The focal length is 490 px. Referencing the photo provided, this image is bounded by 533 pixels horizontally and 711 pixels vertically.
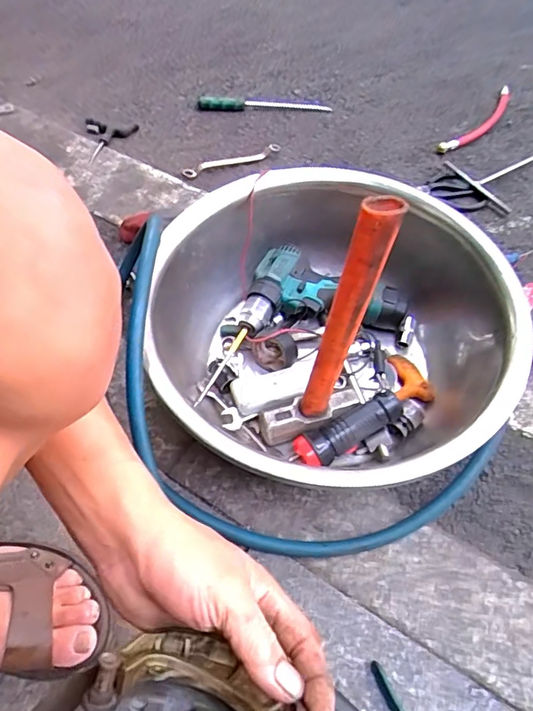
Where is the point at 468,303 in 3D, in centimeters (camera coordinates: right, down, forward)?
(25.4, -6.5, 62.1)

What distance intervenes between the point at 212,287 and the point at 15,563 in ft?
1.25

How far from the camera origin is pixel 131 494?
0.29m

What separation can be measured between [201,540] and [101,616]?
244 mm

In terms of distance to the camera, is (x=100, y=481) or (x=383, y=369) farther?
(x=383, y=369)

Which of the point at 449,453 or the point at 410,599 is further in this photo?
the point at 410,599

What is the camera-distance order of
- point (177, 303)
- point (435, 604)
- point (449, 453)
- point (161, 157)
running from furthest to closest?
point (161, 157)
point (177, 303)
point (435, 604)
point (449, 453)

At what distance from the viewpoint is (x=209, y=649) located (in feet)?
1.00

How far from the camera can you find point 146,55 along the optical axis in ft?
3.67

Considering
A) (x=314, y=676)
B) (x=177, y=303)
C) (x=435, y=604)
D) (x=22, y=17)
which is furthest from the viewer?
(x=22, y=17)

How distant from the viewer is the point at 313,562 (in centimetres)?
51.8

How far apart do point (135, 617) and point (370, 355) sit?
17.40 inches

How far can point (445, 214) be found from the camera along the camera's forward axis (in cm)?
60.3

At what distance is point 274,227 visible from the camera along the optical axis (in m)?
0.67

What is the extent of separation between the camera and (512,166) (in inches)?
35.47

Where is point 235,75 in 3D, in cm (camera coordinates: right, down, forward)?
(-6.5, -58.4, 103.2)

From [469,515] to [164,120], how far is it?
87.4 centimetres

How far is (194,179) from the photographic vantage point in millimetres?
844

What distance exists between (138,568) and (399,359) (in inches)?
17.91

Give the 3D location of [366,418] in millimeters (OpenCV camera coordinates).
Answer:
(113, 71, 559)

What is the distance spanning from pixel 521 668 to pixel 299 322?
0.45 metres

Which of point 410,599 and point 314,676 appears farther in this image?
point 410,599

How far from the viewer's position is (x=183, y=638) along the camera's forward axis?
303mm
